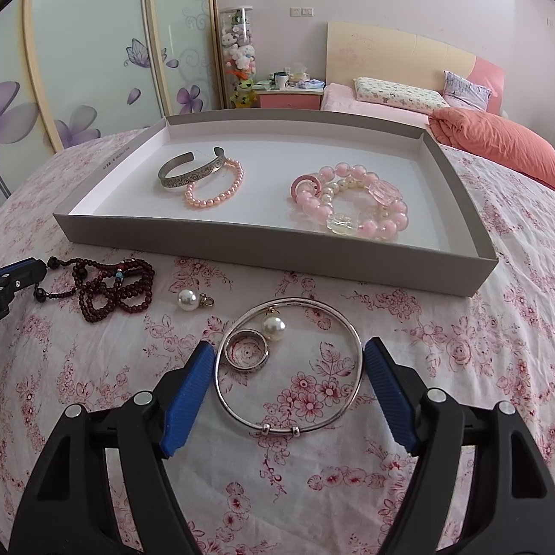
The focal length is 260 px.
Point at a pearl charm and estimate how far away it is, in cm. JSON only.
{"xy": [273, 324], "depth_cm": 12.5}
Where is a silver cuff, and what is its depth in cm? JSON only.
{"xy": [187, 178], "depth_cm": 19.8}
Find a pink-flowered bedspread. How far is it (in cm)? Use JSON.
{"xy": [346, 484], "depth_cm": 8.2}
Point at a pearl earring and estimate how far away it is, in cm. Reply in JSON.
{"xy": [189, 299], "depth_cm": 13.0}
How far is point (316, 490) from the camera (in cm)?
8.1
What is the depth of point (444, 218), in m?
0.177
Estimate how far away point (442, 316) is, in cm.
13.0
